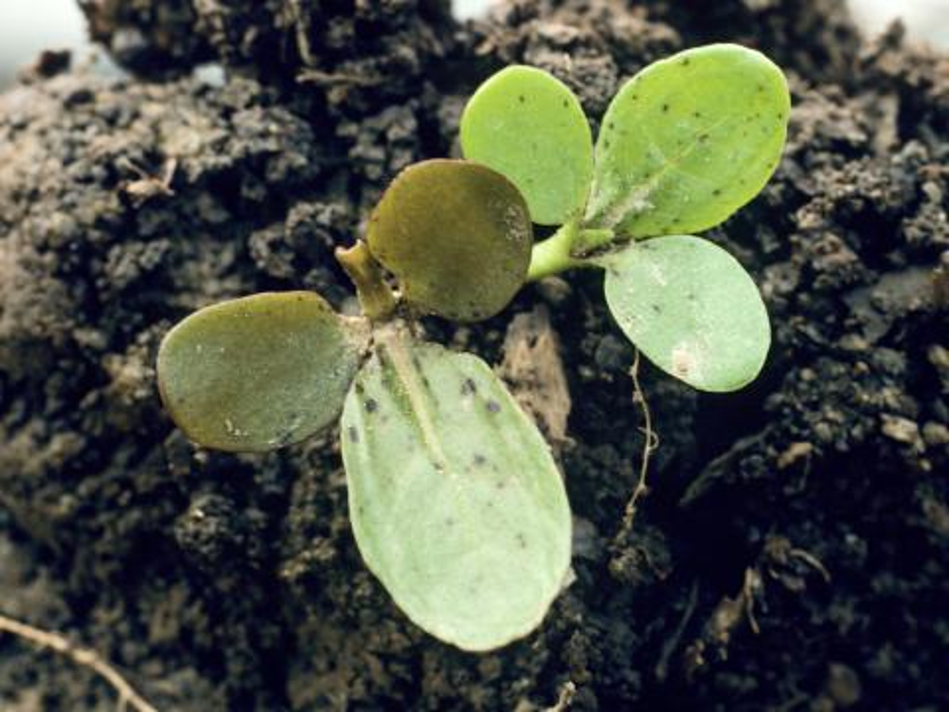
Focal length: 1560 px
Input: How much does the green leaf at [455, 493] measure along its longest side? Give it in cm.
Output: 2.3 cm
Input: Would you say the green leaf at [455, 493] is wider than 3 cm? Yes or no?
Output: No
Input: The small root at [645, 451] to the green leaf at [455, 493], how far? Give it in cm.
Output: 2.2 cm
